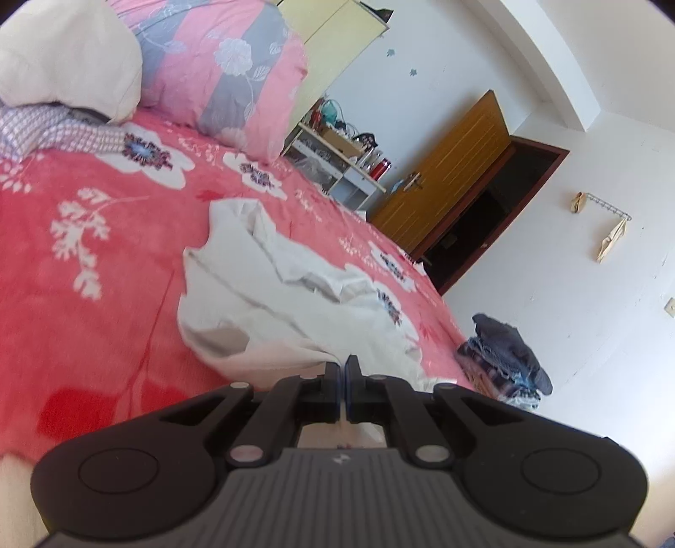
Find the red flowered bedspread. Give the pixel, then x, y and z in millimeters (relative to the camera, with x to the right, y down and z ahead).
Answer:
[85,295], at (-201, 5, 189)

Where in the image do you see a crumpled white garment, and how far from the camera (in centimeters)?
(274, 295), 40.7 centimeters

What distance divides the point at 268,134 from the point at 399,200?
176.1 centimetres

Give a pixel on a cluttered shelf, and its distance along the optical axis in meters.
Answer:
(338,156), 2.203 meters

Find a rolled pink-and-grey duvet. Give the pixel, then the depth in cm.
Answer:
(220,63), 59.7 cm

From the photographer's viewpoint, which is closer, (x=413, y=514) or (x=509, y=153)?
(x=413, y=514)

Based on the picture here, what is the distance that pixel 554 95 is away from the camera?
68.94 inches

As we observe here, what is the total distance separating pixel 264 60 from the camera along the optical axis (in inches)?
26.50

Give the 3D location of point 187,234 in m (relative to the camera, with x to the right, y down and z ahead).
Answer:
(-0.201, -0.072, 0.379)

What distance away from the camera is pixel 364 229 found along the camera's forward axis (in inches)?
50.14

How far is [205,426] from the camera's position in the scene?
0.067 m

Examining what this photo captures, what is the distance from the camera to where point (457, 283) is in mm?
2337

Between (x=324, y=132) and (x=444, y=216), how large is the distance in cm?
148.2

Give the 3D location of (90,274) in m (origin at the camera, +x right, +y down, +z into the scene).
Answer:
(-0.213, -0.012, 0.207)

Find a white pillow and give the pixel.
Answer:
(63,55)

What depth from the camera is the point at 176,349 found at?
0.231 metres

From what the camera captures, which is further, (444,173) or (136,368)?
(444,173)

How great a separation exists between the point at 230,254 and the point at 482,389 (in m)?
0.669

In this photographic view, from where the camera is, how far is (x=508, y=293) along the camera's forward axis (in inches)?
74.57

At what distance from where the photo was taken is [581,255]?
1.521 meters

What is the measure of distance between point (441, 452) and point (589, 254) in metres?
2.083

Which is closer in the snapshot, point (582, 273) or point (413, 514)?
point (413, 514)

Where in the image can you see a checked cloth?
(63, 131)
